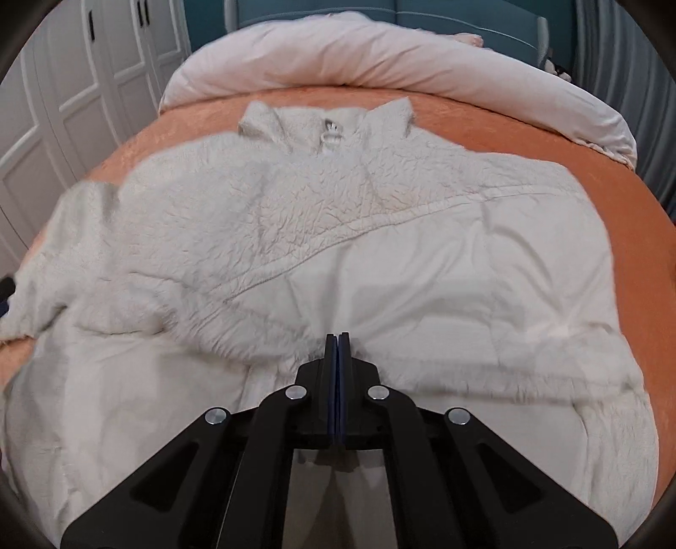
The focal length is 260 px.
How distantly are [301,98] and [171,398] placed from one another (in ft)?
1.95

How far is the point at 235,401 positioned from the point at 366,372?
56 mm

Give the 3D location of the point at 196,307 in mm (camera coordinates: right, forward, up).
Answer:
(-70, 114, -16)

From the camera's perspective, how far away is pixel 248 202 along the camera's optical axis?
171mm

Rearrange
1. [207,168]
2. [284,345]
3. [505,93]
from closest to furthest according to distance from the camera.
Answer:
[284,345] < [207,168] < [505,93]

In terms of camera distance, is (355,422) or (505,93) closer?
(355,422)

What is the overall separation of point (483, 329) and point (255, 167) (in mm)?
205

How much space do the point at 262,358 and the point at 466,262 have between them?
4.48 inches

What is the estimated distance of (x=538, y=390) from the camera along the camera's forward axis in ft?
0.26

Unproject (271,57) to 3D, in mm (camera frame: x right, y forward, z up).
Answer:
(-175, 484, 566)

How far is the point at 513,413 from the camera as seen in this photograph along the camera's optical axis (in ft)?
0.24

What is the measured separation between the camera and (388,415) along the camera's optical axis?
63mm

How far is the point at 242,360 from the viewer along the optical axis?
10.4cm

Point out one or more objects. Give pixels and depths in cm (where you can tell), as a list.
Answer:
- large cream fleece jacket (321,220)
- rolled white duvet (380,55): 43.9 cm
- orange bed sheet (625,203)

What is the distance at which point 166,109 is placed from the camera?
60.4 cm

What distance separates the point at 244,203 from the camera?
0.17 metres

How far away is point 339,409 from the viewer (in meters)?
0.07

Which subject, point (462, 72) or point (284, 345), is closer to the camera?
point (284, 345)
